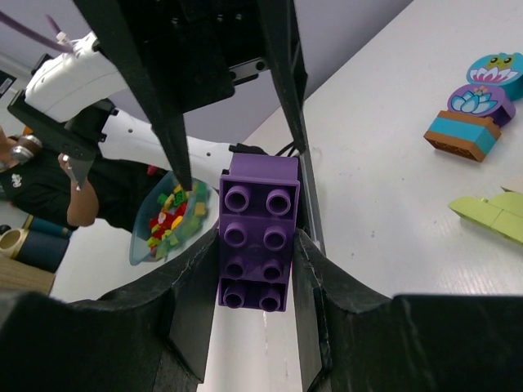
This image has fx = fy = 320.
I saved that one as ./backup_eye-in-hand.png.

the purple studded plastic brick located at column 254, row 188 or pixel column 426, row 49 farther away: pixel column 426, row 49
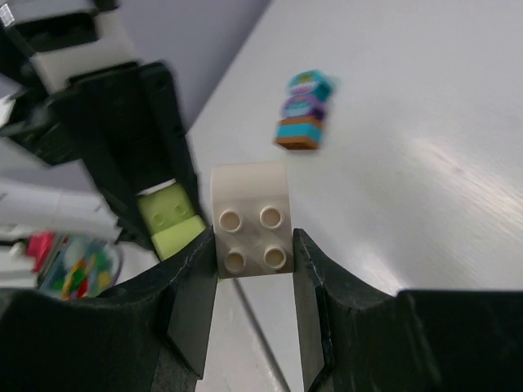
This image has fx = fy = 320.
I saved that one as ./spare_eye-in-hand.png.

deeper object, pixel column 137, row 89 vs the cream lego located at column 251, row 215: pixel column 137, row 89
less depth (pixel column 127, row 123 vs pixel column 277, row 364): pixel column 127, row 123
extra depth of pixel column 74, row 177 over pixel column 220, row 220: 62.2 cm
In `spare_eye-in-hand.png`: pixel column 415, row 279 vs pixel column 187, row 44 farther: pixel column 187, row 44
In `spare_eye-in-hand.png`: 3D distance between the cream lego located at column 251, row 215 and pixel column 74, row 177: 76.7 cm
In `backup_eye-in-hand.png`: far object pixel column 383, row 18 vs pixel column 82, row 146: pixel column 383, row 18
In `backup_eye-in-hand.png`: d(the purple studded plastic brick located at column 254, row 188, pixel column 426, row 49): 49.4 cm
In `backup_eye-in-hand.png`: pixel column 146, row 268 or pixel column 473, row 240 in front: pixel column 473, row 240
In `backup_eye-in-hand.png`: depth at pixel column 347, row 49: 67.6 cm
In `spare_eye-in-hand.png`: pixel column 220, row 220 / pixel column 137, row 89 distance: 13.1 cm
